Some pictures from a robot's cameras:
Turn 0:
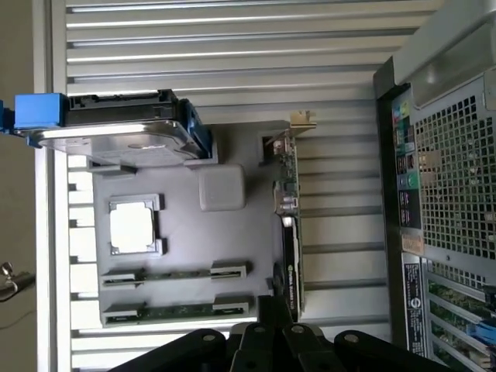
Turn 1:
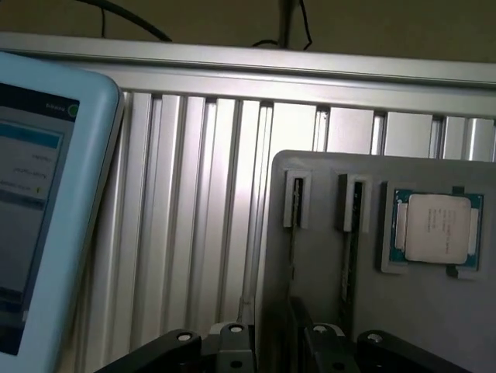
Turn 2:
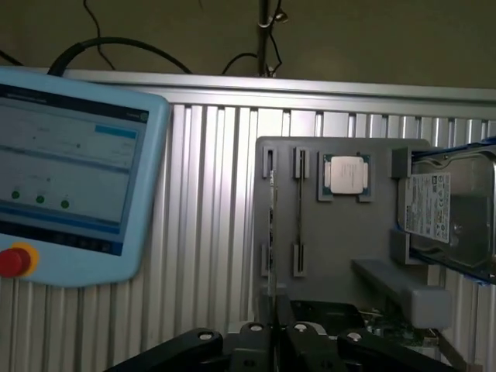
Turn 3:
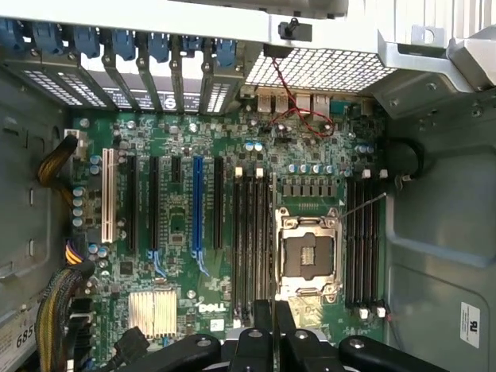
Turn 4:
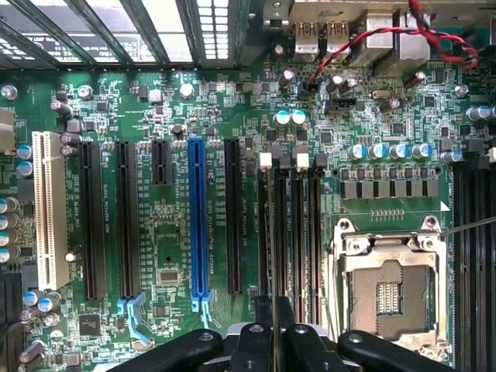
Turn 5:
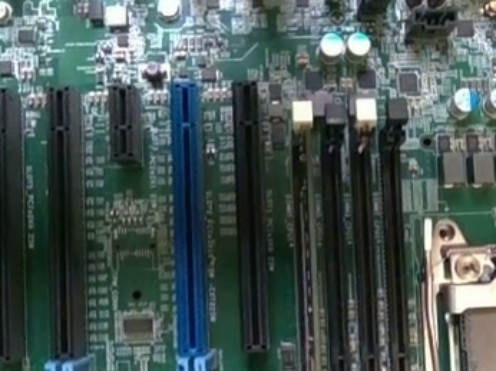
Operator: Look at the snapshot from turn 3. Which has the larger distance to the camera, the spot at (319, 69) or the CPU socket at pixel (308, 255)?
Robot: the CPU socket at pixel (308, 255)
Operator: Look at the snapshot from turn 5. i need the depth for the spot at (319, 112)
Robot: 0.193 m
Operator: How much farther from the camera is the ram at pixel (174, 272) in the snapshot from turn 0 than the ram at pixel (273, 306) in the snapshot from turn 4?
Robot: 0.199 m
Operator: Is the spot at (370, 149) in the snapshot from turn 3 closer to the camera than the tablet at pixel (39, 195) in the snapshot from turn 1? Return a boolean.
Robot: false
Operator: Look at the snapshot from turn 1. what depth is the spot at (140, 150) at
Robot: 0.218 m
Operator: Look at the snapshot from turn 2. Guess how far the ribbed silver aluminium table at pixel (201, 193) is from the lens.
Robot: 0.370 m
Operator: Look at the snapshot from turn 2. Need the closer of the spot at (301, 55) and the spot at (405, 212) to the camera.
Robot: the spot at (405, 212)
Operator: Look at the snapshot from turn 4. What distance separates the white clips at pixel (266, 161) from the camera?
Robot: 0.165 m
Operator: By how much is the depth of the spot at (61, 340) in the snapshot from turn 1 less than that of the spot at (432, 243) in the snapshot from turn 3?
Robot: 0.091 m
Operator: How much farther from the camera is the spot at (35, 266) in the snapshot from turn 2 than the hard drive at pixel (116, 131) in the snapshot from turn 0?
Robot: 0.144 m
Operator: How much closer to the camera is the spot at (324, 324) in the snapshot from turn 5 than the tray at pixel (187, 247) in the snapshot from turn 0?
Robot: 0.141 m
